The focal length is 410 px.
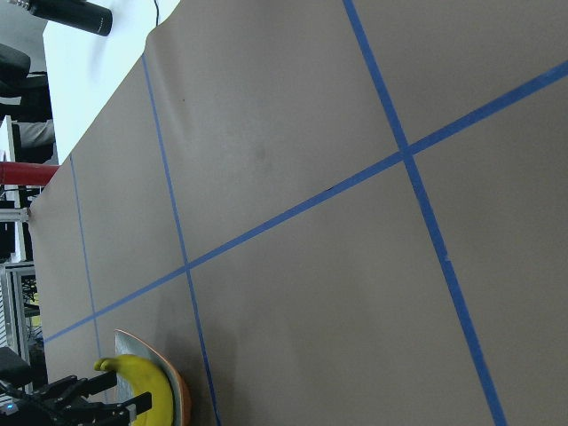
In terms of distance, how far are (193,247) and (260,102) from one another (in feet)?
0.819

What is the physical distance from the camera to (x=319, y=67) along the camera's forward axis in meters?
0.456

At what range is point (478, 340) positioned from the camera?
34.1cm

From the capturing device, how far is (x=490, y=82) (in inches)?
13.10

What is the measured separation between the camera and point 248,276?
0.545 meters

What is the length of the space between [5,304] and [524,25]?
1.997m

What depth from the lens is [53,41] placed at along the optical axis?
140.7 cm

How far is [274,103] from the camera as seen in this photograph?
50.6 centimetres

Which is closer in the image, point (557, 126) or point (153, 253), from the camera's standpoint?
point (557, 126)

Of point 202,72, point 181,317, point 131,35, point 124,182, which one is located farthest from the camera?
point 131,35

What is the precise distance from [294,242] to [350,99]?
175 millimetres

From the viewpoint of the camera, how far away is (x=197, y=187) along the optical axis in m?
0.626

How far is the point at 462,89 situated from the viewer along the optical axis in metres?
0.348

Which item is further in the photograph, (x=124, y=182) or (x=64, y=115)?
(x=64, y=115)

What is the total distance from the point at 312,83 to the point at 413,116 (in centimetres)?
13.3

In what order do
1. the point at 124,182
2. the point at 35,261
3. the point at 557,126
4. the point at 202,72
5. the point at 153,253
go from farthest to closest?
the point at 35,261 → the point at 124,182 → the point at 153,253 → the point at 202,72 → the point at 557,126

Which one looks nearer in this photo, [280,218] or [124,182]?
[280,218]

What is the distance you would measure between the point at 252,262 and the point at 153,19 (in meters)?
0.683

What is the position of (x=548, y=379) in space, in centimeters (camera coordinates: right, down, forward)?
(19.8, 12.6, 30.6)

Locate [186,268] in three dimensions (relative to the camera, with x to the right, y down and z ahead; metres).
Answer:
(-0.155, 0.090, 0.650)

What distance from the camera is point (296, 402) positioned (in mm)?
487

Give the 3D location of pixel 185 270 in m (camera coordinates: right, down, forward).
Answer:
(-0.159, 0.094, 0.654)

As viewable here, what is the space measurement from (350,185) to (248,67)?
0.742ft
